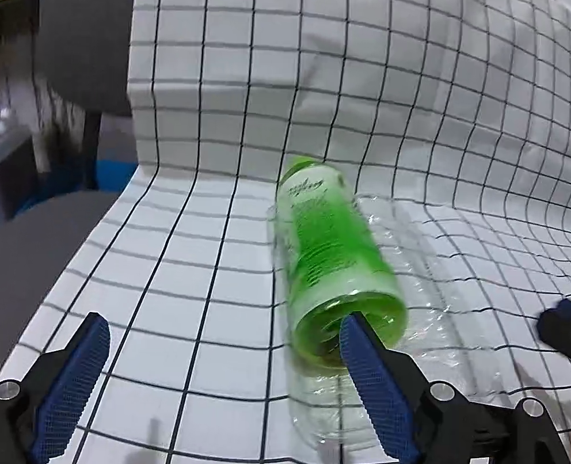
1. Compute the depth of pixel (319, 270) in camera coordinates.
The distance between the lens and pixel (319, 270) is 19.2 centimeters.
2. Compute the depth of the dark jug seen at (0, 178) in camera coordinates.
The distance between the lens and the dark jug seen at (0, 178) is 62.6 centimeters.
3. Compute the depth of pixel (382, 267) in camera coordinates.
The distance between the lens and pixel (382, 267) is 19.4 centimeters.
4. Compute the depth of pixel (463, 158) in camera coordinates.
The distance between the lens and pixel (463, 158) is 40.8 centimeters.
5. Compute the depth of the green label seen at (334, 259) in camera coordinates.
The distance between the lens and the green label seen at (334, 259) is 19.5 centimeters.
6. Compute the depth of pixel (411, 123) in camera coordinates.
The distance between the lens and pixel (411, 123) is 38.0 centimeters.
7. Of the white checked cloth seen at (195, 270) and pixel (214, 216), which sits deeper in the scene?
Between the white checked cloth seen at (195, 270) and pixel (214, 216), the more distant from the lens is pixel (214, 216).
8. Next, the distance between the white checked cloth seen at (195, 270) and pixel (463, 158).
The direct distance between the white checked cloth seen at (195, 270) and pixel (463, 158) works out to 35.2 centimeters.
